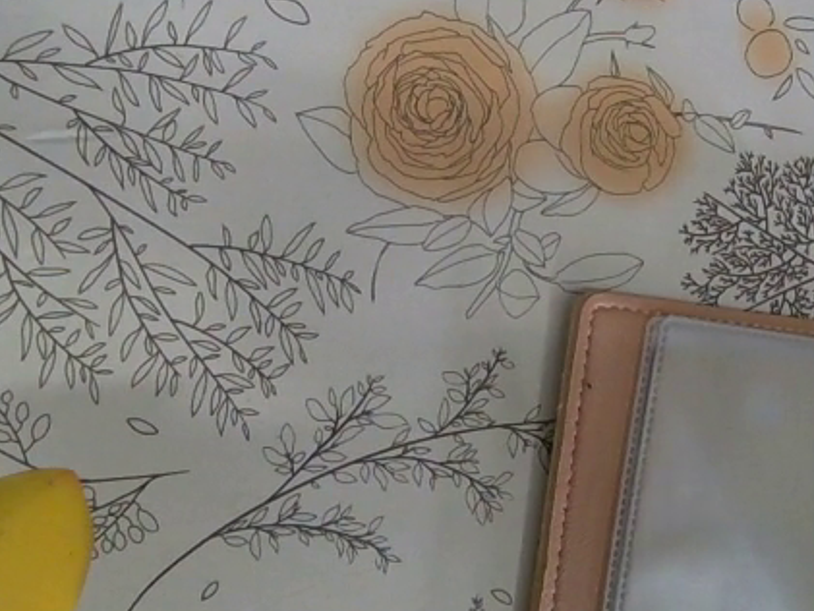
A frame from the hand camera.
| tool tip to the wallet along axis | 6.2 centimeters |
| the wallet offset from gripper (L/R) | 5.8 centimeters right |
